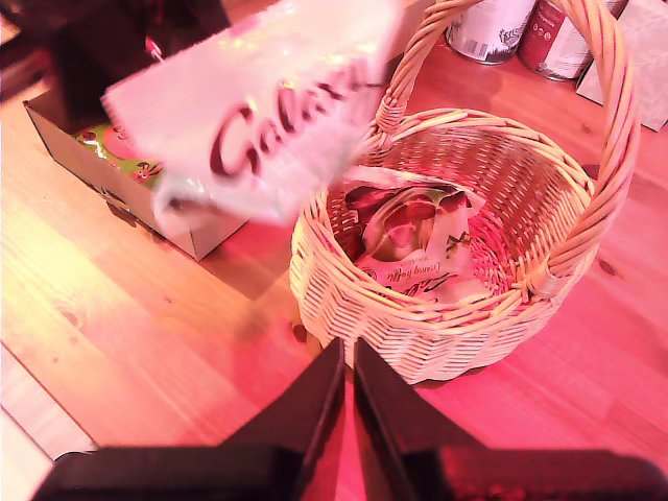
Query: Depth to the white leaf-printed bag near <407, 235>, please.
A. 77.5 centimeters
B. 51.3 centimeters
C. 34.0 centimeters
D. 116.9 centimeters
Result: C. 34.0 centimeters
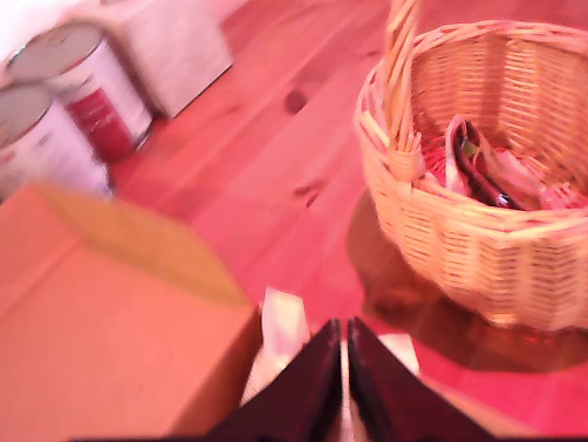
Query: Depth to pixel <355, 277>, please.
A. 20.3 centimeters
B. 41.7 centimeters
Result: B. 41.7 centimeters
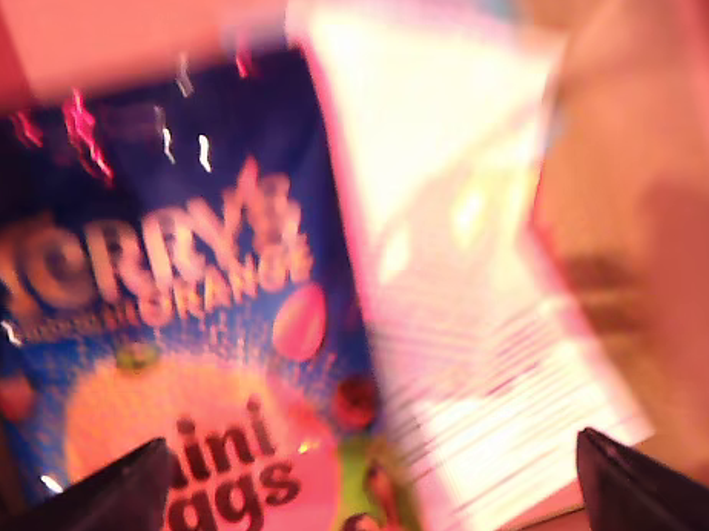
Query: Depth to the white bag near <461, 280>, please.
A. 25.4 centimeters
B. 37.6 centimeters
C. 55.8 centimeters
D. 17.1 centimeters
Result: D. 17.1 centimeters
